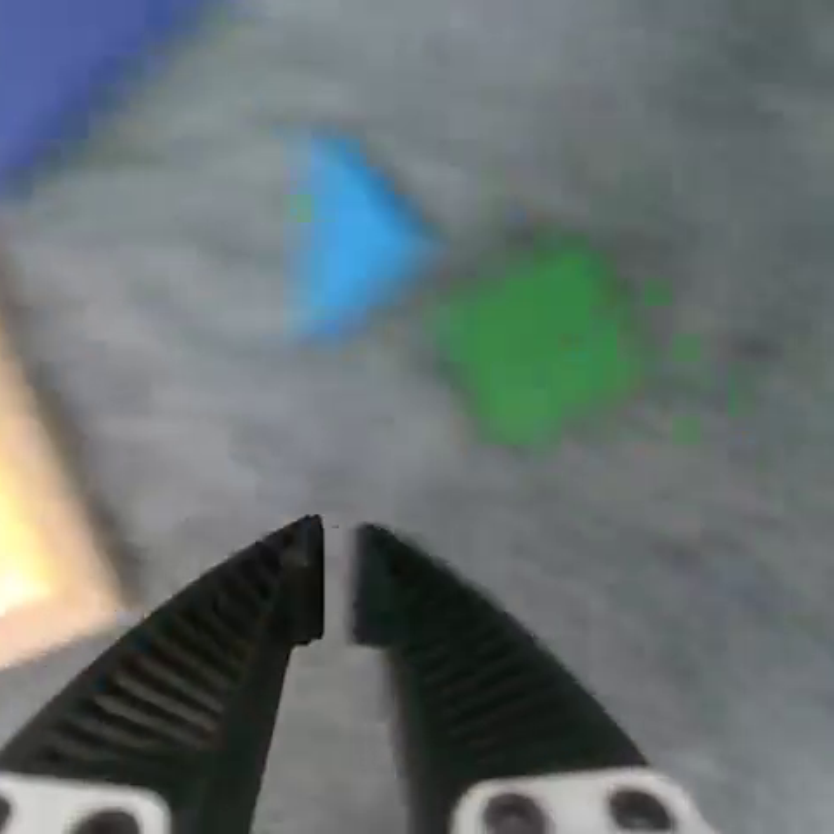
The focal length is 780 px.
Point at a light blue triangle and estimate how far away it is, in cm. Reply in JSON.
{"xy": [369, 247], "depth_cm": 16.8}
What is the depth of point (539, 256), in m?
0.18
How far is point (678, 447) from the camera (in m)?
0.19
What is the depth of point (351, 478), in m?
0.19
